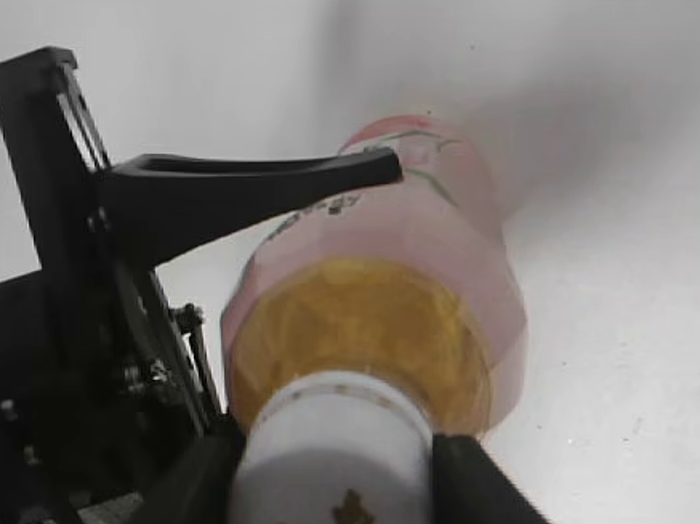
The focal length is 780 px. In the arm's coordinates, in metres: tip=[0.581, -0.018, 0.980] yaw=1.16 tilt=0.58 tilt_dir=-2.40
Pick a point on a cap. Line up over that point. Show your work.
Cap: pixel (332, 494)
Going straight down, the gripper lands at: (334, 496)
Gap right in the image ≈ 0.005 m
Gap up in the image ≈ 0.006 m
Image right, in the arm's axes = (cos(yaw), sin(yaw)) = (cos(1.16), sin(1.16)) = (0.399, 0.917)
Image up, in the arm's axes = (-sin(yaw), cos(yaw)) = (-0.917, 0.399)
Move = gap right × image right + gap up × image up = 0.005 × (0.399, 0.917) + 0.006 × (-0.917, 0.399) = (-0.004, 0.007) m
Target = tip + move = (0.581, -0.018) + (-0.004, 0.007) = (0.577, -0.011) m
Length of the move = √((-0.004)² + 0.007²) = 0.008 m
Lined up before moving (within 0.02 m)? 0.008 < 0.02, so yes
